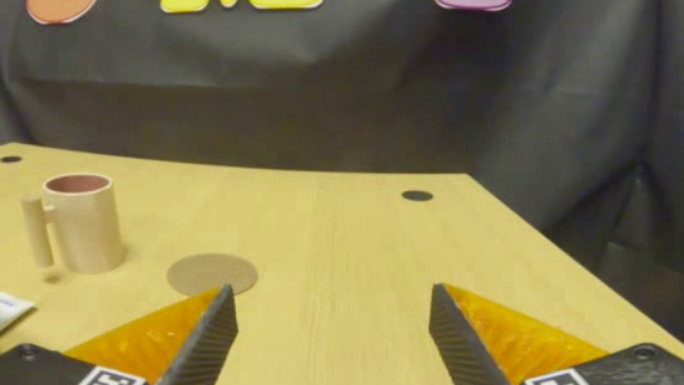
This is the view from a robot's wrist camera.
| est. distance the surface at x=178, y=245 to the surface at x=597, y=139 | 77.7 cm. |
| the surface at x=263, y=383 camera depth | 25.4 cm. |
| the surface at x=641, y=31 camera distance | 59.5 cm. |
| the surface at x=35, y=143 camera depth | 83.7 cm. |
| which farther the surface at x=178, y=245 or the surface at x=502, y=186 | The surface at x=502, y=186. |
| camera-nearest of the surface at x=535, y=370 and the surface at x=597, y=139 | The surface at x=535, y=370. |
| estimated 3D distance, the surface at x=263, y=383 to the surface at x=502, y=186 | 65.5 cm. |
